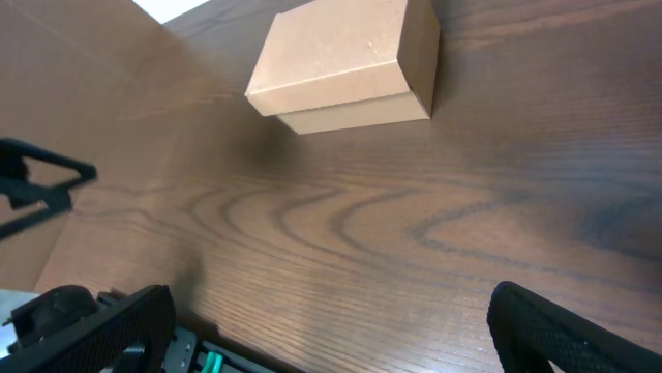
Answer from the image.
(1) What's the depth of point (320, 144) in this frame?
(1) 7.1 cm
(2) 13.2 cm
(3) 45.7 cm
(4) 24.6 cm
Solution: 3
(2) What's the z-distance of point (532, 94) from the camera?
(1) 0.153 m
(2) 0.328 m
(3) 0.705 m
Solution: 2
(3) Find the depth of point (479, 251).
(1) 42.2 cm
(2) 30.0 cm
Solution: 2
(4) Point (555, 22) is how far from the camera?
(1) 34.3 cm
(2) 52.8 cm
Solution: 1
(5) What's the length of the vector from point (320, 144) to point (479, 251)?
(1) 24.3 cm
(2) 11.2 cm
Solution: 1
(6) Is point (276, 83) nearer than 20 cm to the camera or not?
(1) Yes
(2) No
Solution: 2
